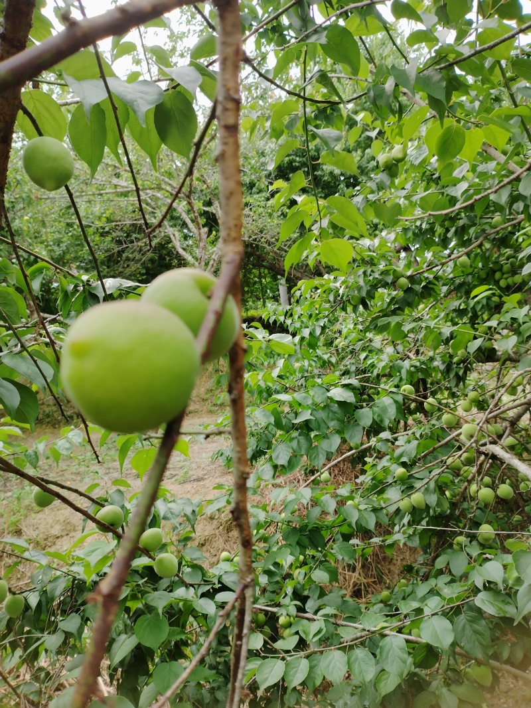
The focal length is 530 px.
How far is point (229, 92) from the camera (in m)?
0.20
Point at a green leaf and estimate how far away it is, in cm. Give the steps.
Pixel: (88, 136)
Edge pixels: (81, 104), (93, 177)
Size in the image = √((93 - 81)² + (177 - 104)²) = 74 px
True size ≈ 5.5 cm
Depth = focal length · true size / size in the image = 530 · 5.5 / 74 = 39.4 cm
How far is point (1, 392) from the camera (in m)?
0.50
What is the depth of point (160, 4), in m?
0.19
